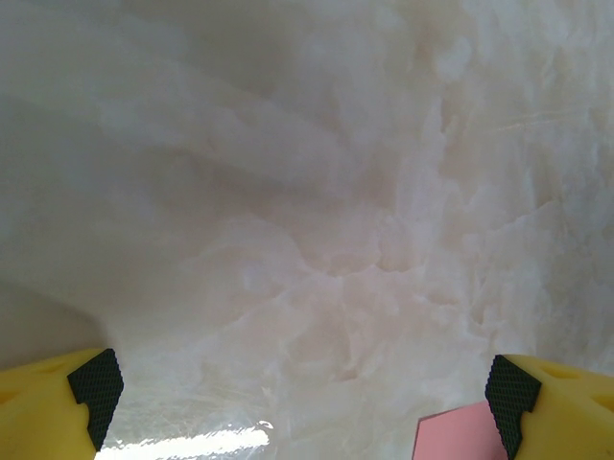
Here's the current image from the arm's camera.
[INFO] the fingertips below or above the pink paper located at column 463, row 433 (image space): above
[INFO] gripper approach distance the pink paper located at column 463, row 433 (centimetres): 6.3
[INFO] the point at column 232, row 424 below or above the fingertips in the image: below
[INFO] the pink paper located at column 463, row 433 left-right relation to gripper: right
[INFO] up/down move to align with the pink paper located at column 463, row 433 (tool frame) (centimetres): 11.1 down
